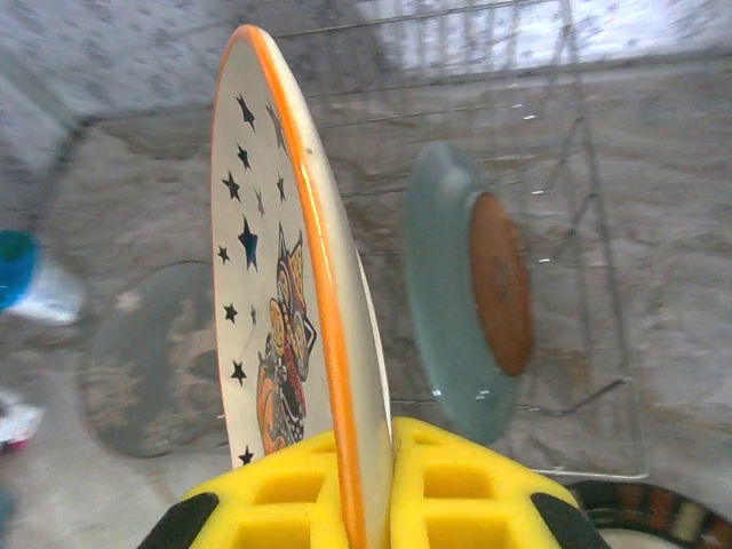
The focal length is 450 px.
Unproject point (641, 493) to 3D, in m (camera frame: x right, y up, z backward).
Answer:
(0.201, -0.161, -0.325)

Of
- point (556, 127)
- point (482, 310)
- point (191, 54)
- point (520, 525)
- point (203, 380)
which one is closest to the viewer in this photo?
point (520, 525)

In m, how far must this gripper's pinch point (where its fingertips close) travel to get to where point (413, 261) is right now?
0.159

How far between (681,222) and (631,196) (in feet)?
0.167

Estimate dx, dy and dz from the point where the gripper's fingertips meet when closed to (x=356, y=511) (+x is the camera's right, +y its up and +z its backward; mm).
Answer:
(-3, 5, 36)

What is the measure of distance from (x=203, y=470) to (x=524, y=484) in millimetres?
442

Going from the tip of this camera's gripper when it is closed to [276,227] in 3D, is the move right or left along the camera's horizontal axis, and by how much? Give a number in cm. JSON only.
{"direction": "left", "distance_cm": 3.2}

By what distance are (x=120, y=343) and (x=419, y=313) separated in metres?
0.412

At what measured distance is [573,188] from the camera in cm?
47.1

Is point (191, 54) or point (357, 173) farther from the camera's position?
point (191, 54)

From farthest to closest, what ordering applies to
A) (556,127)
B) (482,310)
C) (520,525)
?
(556,127) > (482,310) > (520,525)

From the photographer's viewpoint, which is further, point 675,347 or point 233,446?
point 675,347

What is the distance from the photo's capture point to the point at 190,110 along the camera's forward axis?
68.4 centimetres

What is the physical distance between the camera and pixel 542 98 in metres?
0.532

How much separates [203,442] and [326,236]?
0.449m

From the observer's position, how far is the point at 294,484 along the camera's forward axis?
7.1 cm

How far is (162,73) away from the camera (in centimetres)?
64.5

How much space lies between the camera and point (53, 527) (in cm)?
44.4

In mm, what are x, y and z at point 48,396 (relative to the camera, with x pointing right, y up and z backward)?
(-371, -141, -515)

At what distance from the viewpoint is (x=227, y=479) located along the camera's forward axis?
68 mm

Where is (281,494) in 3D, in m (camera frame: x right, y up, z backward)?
(-0.014, -0.035, -0.070)

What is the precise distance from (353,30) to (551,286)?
0.388 metres

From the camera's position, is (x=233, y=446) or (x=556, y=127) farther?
(x=556, y=127)

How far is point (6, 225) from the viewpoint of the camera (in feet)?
2.161

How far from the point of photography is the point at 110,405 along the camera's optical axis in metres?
0.473

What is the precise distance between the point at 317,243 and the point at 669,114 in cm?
56.4

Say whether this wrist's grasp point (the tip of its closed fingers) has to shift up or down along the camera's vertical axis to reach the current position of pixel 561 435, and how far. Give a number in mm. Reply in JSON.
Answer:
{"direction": "down", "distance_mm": 100}
